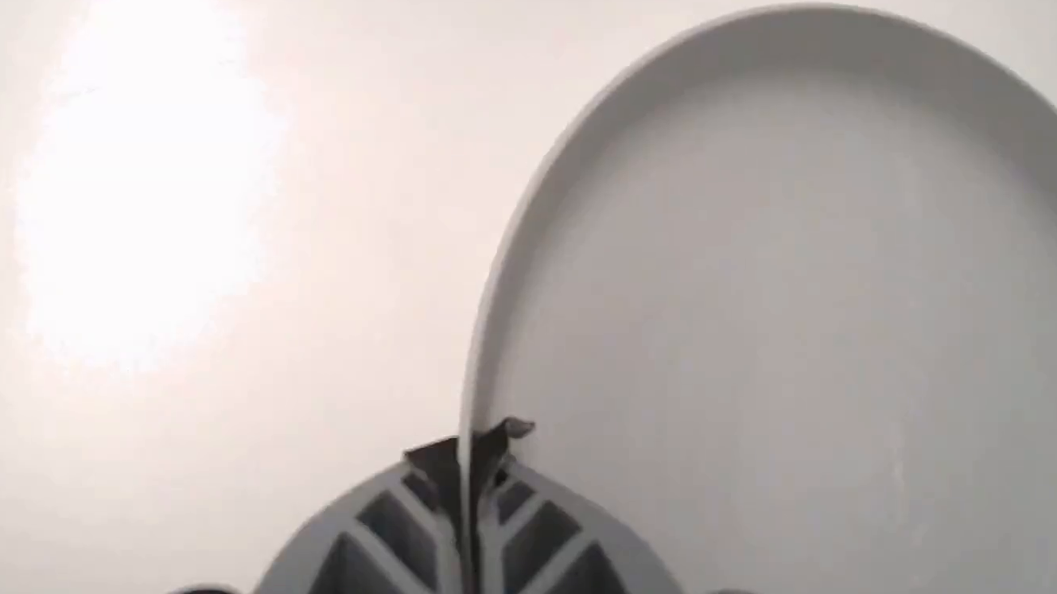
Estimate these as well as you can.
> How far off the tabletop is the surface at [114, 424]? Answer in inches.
0.0
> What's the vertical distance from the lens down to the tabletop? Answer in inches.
5.6
